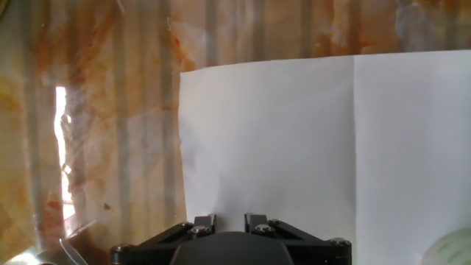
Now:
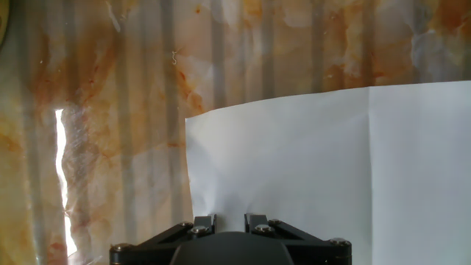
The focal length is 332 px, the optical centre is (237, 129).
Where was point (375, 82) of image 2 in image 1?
[361, 51]
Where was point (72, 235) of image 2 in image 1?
[68, 194]
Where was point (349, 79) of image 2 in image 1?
[336, 48]
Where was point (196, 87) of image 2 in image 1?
[189, 53]
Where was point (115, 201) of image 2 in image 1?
[109, 161]
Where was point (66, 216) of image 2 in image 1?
[63, 175]
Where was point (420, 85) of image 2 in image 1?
[404, 54]
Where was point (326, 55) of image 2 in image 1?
[314, 24]
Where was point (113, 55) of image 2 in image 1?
[111, 20]
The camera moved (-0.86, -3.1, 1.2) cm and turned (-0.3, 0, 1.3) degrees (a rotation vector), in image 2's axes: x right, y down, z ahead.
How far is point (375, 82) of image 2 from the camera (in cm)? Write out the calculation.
Match in image 1: (361, 51)
Lens distortion: small
With the camera's turn undone = (361, 51) rotated by (0.3, 0, -1.3) degrees = (359, 46)
Disparity in y = 46 - 82 = -36 px
Pixels from centre = 46 - 129 = -83 px
Depth = (focal length · move down - pixels from centre · move ahead) / disparity = (332 · (-3.1) - (-83) · 1.2) / (-36) = (-1029.2 - (-99.6)) / (-36) = -929.6 / (-36) = 25.8 cm
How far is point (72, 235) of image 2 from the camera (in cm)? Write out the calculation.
Match in image 1: (68, 194)
Lens distortion: small
With the camera's turn undone = (68, 194) rotated by (0.3, 0, -1.3) degrees = (70, 196)
Disparity in y = 196 - 235 = -39 px
Pixels from centre = 196 - 129 = 67 px
Depth = (focal length · move down - pixels from centre · move ahead) / disparity = (332 · (-3.1) - 67 · 1.2) / (-39) = (-1029.2 - 80.4) / (-39) = -1109.6 / (-39) = 28.5 cm
